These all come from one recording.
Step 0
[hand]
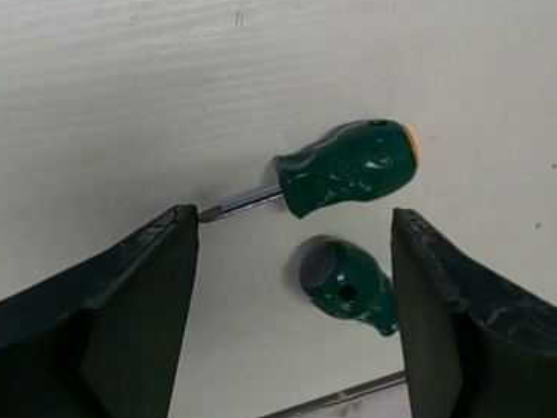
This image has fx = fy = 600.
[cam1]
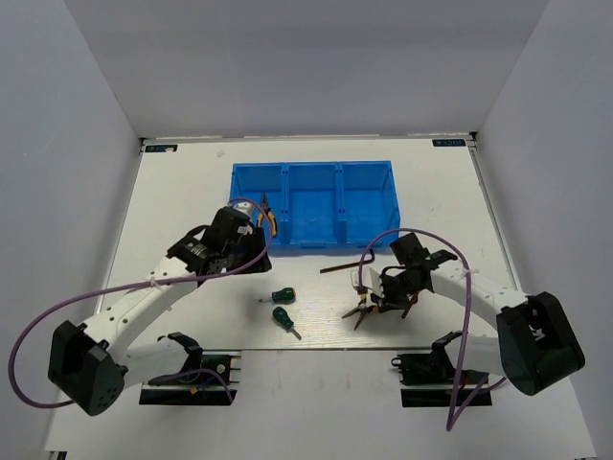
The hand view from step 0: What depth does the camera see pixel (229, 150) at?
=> 10.3 inches
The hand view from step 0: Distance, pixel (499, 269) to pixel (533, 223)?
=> 1.2 inches
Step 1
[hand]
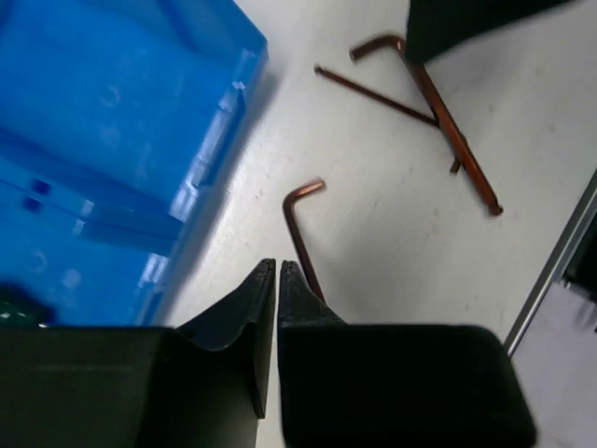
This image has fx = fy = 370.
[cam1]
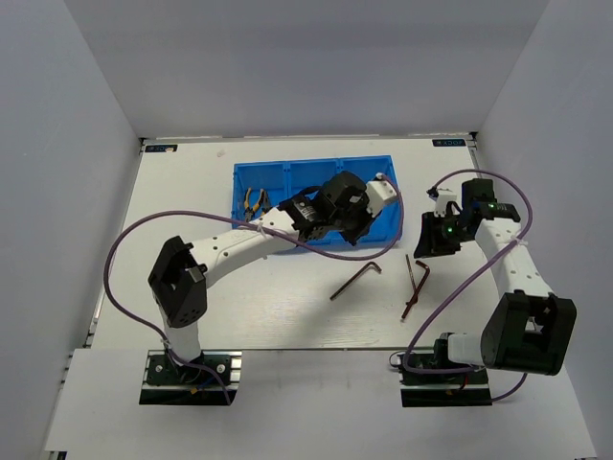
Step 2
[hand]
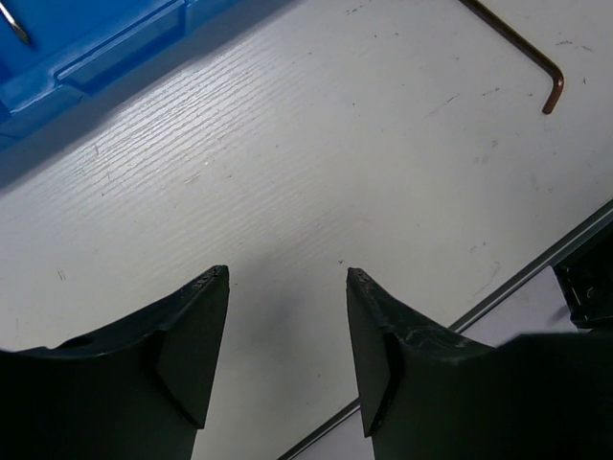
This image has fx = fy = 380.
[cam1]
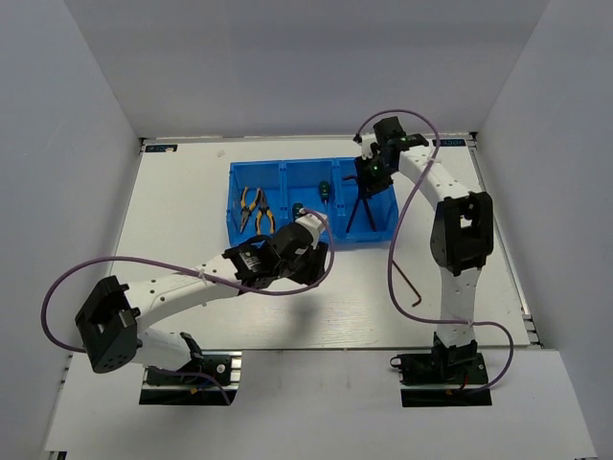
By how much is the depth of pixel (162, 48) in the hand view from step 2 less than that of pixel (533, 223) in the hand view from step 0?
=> 4.4 inches
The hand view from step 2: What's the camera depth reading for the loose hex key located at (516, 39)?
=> 11.4 inches
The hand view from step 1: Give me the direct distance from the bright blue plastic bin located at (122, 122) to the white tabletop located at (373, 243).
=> 9.2 inches
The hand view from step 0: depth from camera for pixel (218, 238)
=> 10.9 inches
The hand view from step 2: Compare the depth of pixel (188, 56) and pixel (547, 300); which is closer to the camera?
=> pixel (188, 56)
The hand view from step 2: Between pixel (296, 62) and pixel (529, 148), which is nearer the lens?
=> pixel (296, 62)
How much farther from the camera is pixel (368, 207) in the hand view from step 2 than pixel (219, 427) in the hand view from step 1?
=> 8.6 inches
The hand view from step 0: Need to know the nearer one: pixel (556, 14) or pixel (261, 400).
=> pixel (556, 14)
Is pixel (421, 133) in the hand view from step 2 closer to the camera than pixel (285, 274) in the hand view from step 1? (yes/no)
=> no
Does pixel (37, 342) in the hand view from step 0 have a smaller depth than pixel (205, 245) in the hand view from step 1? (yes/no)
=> yes
